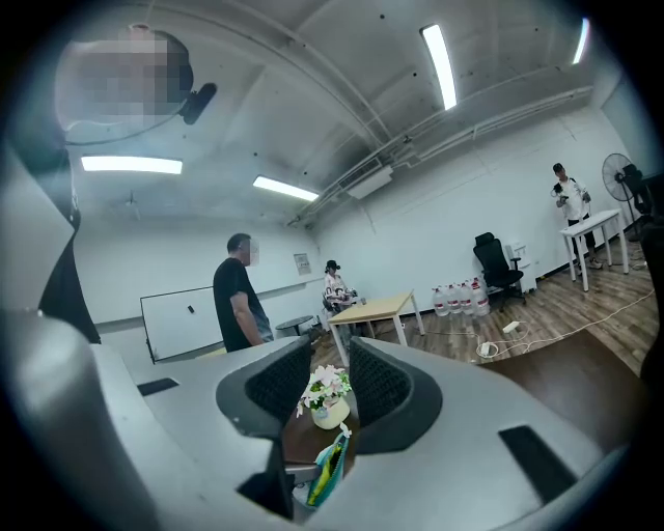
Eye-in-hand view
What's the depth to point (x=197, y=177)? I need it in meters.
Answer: 1.885 meters, roughly.
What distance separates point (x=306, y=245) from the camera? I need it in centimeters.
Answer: Around 427.5 centimeters.
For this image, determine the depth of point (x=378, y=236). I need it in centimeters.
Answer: Point (x=378, y=236) sits about 338.4 centimeters away.
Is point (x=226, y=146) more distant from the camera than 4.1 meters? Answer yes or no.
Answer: no
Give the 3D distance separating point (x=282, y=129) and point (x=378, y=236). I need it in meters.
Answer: About 2.722 meters apart.
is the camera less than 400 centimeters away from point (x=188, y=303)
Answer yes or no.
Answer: yes
